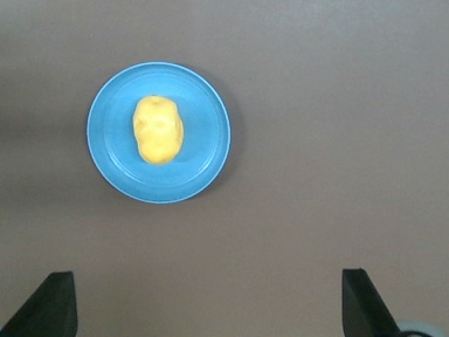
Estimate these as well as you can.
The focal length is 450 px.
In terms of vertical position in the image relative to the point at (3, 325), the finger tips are further up.
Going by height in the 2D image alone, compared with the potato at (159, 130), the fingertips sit lower.
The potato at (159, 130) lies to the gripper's left.
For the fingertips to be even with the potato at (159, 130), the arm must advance 42 centimetres.
